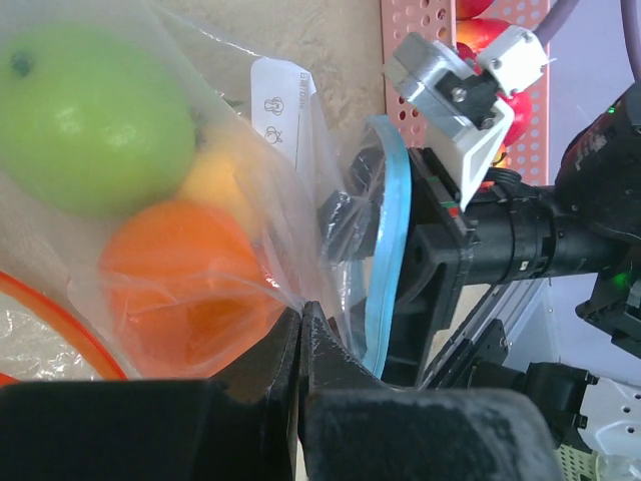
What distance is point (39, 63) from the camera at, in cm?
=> About 17.3 cm from the camera.
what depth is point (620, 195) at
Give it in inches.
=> I'd say 6.8 in.
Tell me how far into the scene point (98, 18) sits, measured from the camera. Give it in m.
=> Roughly 0.220 m from the viewpoint.
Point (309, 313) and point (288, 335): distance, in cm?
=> Looks like 2.3 cm.
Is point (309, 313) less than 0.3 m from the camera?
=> yes
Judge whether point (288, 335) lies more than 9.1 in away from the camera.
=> no
